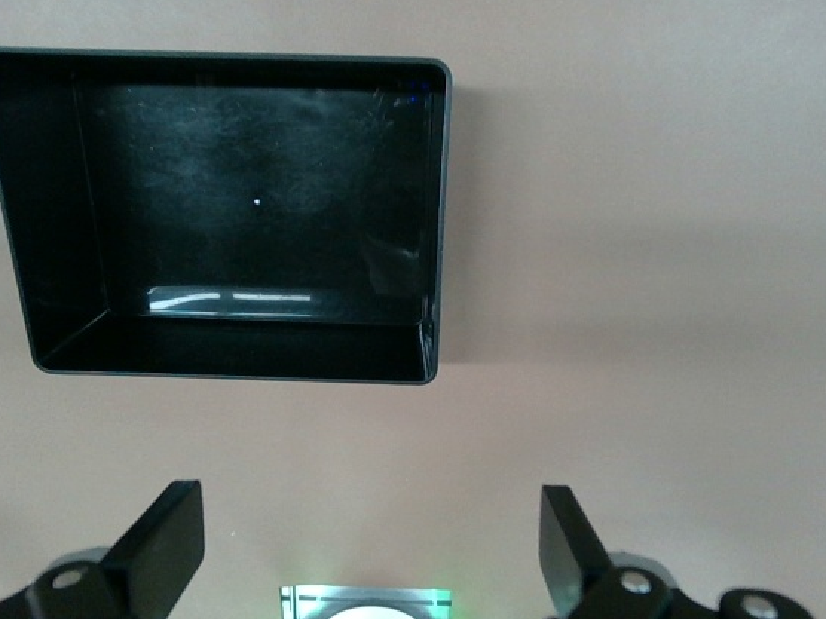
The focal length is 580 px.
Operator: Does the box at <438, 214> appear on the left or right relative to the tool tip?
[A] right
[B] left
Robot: A
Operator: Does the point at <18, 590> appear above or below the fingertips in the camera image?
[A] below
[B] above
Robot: A
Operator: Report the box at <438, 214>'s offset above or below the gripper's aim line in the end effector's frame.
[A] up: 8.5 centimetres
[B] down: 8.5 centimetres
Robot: A
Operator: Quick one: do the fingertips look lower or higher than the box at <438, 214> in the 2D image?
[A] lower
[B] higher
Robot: A
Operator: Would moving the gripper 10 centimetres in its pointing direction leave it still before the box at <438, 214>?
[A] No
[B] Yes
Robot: B
